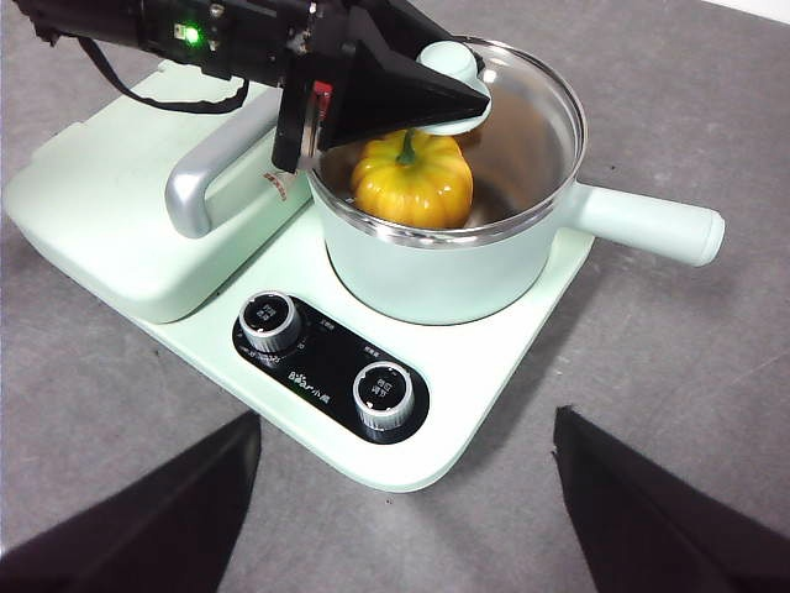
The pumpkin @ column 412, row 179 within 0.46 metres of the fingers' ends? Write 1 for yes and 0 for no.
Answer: 1
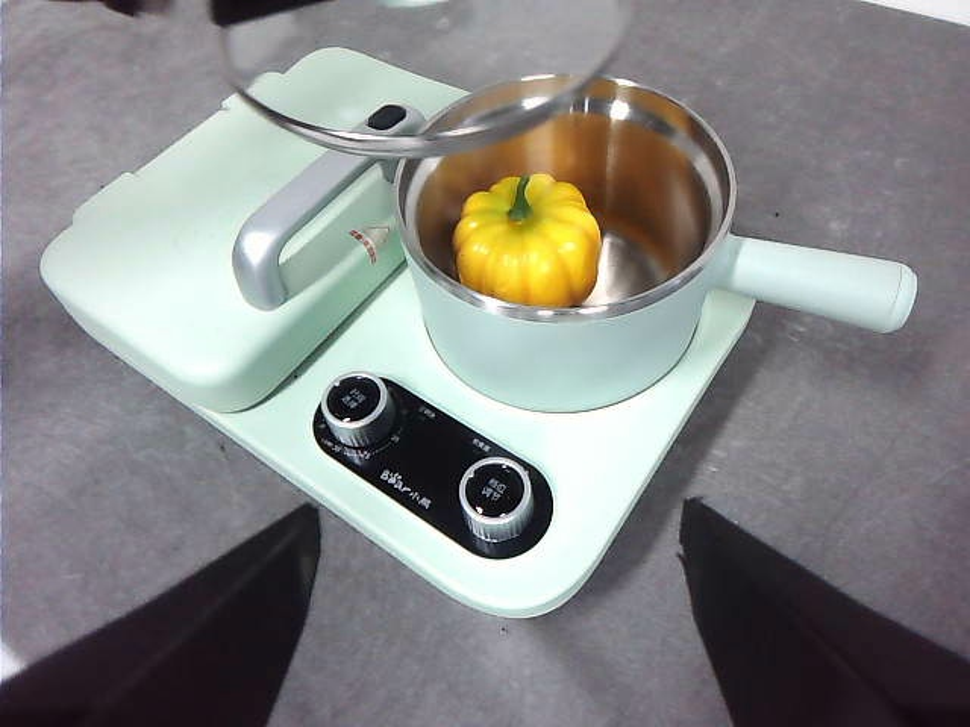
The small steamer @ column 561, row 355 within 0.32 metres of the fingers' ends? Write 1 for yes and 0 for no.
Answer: 1
